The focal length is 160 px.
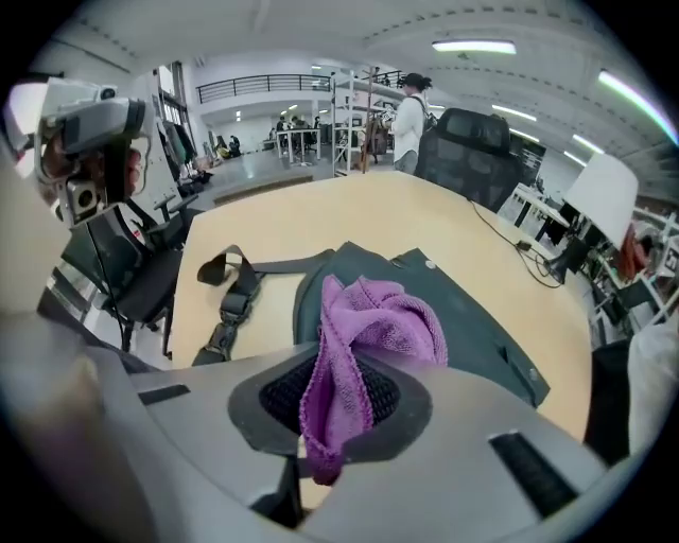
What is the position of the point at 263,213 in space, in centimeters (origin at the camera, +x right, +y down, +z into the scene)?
(-20.5, -15.1, 41.8)

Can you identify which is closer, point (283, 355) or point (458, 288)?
point (283, 355)

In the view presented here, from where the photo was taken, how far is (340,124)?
2465 mm

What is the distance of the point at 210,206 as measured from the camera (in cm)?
198.8

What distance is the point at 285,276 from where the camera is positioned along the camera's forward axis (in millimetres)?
248

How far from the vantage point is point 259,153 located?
3969mm

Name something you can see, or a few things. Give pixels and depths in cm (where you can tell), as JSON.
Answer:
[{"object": "backpack", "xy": [472, 322], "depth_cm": 17.2}, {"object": "cloth", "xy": [372, 322]}]

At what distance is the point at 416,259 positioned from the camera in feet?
0.858

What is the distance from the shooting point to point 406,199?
490 millimetres

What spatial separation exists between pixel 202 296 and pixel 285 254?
16.7cm

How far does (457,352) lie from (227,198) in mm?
3058

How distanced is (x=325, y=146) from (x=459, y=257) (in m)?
4.506

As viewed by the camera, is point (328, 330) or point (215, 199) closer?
point (328, 330)

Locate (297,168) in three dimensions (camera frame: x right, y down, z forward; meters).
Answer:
(-0.808, -2.084, 3.005)

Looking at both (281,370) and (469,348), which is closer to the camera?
(281,370)

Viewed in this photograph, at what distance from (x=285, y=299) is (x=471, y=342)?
0.254 m

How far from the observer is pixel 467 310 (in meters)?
0.188

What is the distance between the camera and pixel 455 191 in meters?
0.638
